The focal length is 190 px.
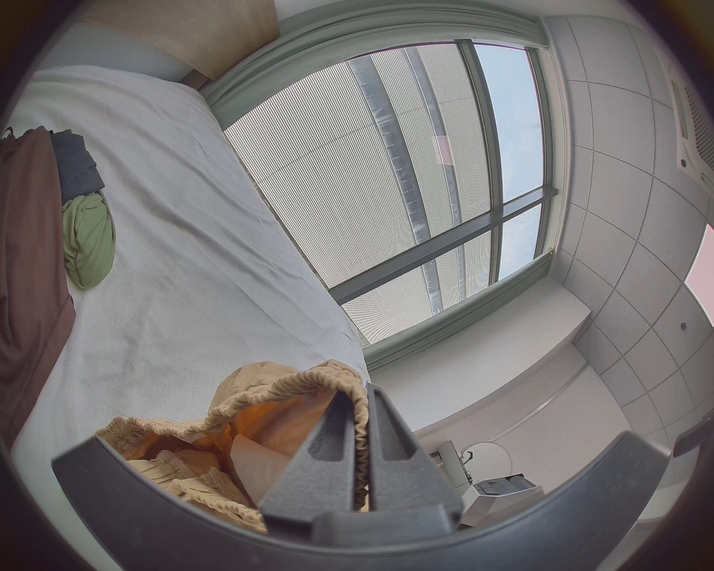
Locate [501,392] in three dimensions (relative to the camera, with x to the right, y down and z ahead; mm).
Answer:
(1538, 1141, 1581)

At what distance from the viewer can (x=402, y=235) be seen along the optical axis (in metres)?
1.44

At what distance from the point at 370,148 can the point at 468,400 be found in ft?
7.24

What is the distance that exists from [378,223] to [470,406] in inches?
73.27

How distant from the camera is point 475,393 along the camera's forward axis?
1.52 meters

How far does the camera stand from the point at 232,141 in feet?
2.56

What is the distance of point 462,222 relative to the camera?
4.890ft

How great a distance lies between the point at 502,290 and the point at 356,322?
1.63 m

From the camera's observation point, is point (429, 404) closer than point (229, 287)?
No

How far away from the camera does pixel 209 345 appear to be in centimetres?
29.9

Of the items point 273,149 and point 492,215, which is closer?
point 273,149

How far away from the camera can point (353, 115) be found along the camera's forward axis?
0.87 metres

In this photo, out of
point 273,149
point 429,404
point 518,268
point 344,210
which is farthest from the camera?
point 518,268

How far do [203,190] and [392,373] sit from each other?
2.14 meters

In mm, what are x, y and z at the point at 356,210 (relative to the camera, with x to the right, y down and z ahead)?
(-3, -505, 1234)

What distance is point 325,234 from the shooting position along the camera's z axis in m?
1.29

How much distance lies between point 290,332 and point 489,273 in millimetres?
1997

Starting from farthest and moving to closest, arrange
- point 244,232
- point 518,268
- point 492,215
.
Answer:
point 518,268, point 492,215, point 244,232

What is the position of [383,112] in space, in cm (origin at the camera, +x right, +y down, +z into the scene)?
(15.5, -102.6, 88.8)

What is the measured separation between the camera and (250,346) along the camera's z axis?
404 millimetres

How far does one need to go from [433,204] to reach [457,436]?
2492 millimetres

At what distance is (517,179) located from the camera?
1.33 meters
